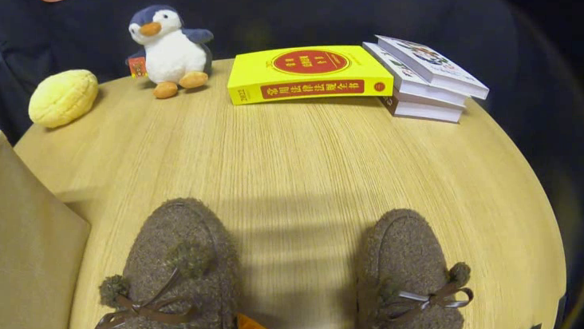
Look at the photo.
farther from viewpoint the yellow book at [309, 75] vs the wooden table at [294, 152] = yellow book
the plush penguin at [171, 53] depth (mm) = 423
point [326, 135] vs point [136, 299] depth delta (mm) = 273
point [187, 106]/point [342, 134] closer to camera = point [342, 134]
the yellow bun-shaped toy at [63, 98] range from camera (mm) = 377
